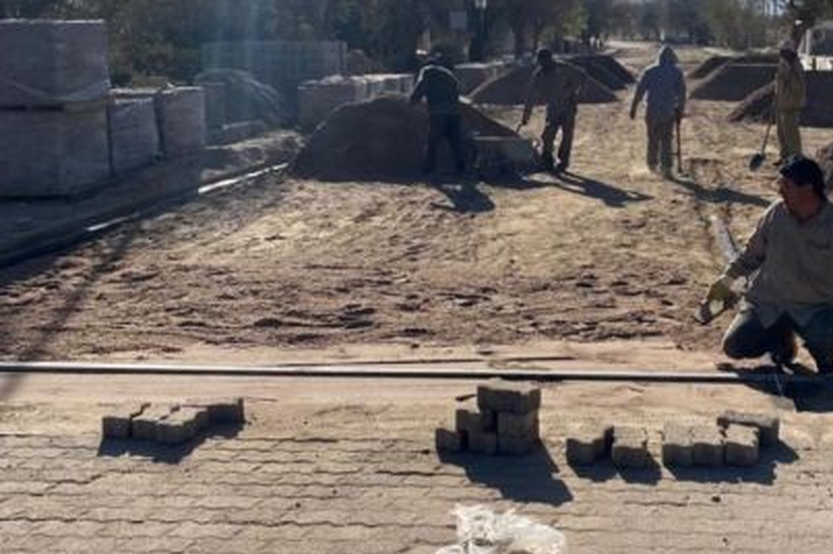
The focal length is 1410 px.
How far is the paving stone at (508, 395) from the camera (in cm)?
621.1
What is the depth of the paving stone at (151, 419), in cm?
644.9
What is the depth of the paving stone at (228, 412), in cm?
672.7
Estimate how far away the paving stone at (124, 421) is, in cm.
648.0
